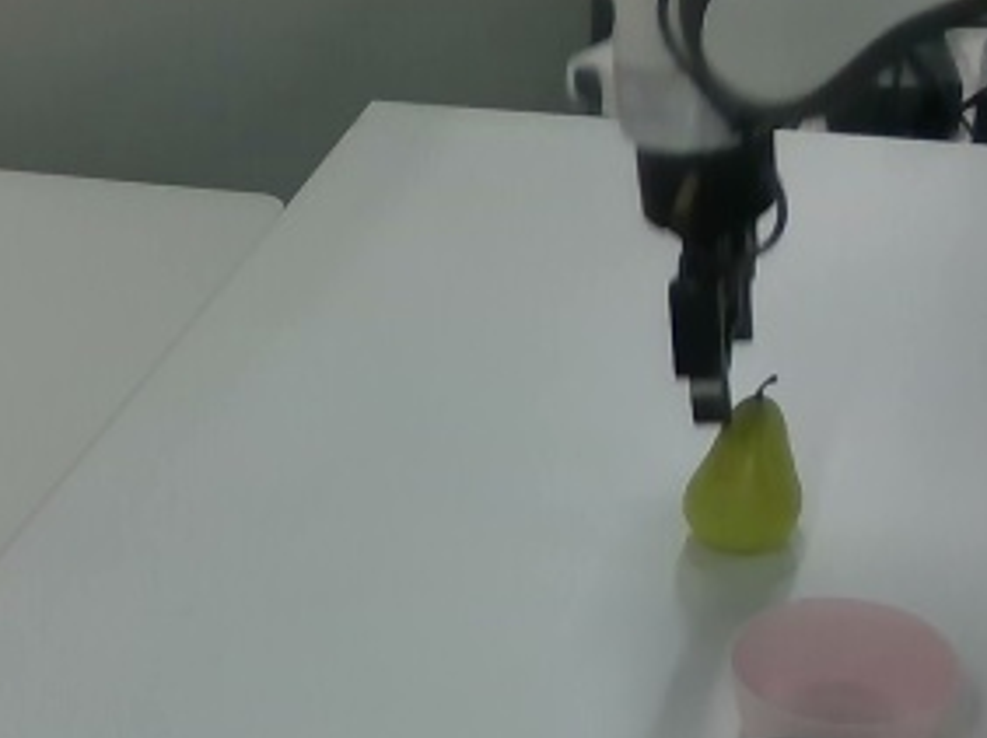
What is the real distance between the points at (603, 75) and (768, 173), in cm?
10.4
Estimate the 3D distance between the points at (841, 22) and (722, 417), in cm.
29.5
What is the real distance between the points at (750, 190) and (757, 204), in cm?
1.0
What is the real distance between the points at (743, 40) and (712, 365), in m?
0.235
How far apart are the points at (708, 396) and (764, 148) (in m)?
0.141
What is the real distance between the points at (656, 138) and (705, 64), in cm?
12.7
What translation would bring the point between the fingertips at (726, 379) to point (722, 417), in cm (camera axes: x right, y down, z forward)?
-1.3, 2.9, -4.8
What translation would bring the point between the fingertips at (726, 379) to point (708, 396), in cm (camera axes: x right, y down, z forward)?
-2.2, 1.8, -5.5
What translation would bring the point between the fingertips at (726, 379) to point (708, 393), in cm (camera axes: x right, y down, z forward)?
-2.2, 1.6, -5.6
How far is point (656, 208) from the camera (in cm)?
117.5
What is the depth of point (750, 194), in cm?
115.7
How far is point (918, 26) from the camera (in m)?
0.954
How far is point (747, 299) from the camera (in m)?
1.275
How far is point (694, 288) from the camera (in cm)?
115.7
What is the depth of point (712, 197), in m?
1.153
